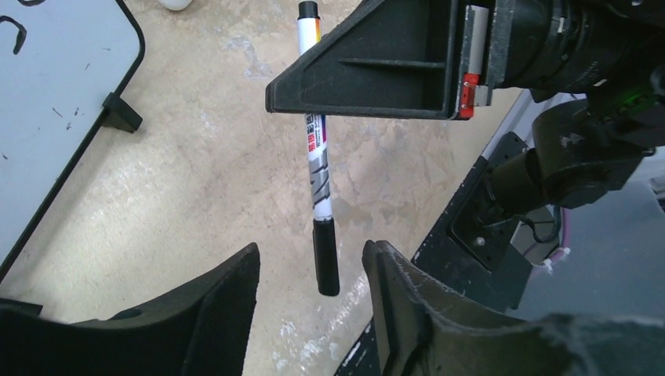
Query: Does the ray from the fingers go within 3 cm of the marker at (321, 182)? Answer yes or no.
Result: yes
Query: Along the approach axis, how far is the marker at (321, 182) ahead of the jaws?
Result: approx. 2.7 cm
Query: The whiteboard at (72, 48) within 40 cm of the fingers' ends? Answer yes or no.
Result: yes
